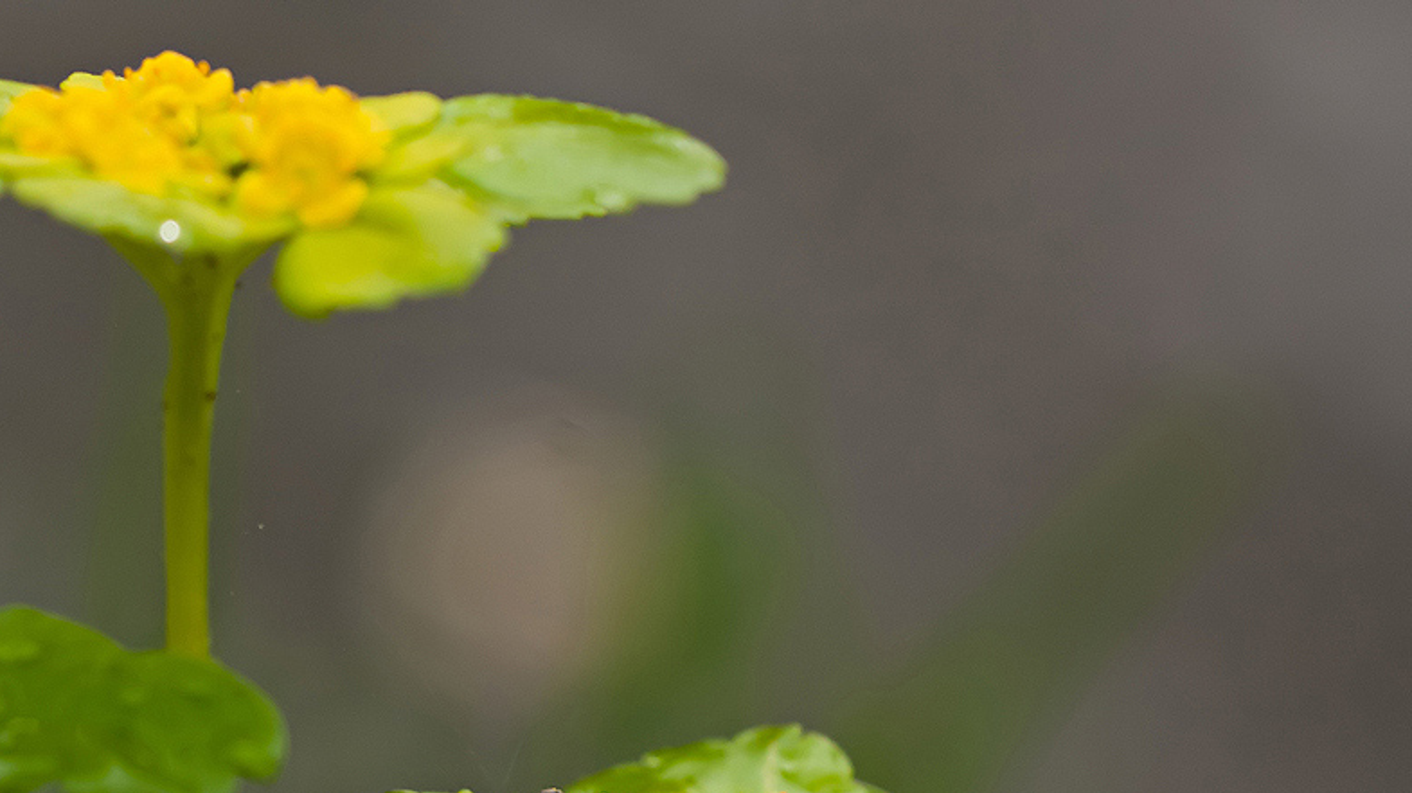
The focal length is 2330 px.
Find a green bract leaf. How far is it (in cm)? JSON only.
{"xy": [83, 716], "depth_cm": 9.2}
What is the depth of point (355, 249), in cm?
8.8
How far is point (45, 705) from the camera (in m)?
0.092
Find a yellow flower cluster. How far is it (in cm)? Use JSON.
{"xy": [209, 139], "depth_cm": 9.4}
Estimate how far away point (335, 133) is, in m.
0.091
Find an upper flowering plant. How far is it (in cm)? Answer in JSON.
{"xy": [222, 168], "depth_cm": 9.3}
